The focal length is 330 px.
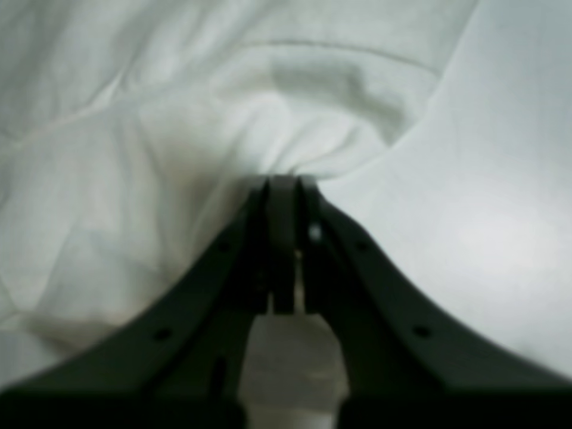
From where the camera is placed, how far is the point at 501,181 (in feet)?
0.462

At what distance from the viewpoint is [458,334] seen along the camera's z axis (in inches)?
2.23

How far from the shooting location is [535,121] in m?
0.138

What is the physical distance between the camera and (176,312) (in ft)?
0.211

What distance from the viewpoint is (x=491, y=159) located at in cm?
14.2

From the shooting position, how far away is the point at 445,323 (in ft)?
0.195

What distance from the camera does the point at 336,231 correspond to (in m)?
0.089

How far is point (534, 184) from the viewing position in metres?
0.138

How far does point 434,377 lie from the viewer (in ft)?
0.160
